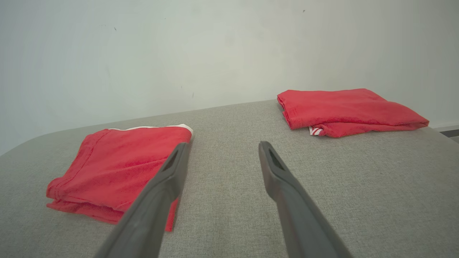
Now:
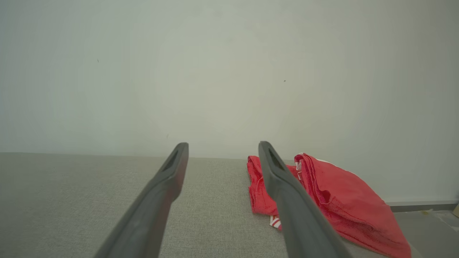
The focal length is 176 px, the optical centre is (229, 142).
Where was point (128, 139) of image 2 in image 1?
[158, 103]
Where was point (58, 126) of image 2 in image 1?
[95, 102]
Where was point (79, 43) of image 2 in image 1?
[95, 14]
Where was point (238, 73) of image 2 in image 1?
[254, 12]
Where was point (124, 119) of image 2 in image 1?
[152, 83]
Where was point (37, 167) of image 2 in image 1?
[92, 131]
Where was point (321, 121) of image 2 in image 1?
[347, 49]
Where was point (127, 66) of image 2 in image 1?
[144, 28]
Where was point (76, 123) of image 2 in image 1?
[110, 96]
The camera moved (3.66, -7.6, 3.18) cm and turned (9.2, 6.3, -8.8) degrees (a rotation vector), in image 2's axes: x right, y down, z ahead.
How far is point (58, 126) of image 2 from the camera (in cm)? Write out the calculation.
Same point in image 1: (95, 102)
Lens distortion: too large to triangulate
Estimated depth ≈ 58.9 cm
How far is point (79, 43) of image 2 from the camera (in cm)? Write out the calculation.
Same point in image 1: (95, 14)
Lens distortion: too large to triangulate
Estimated depth ≈ 50.3 cm
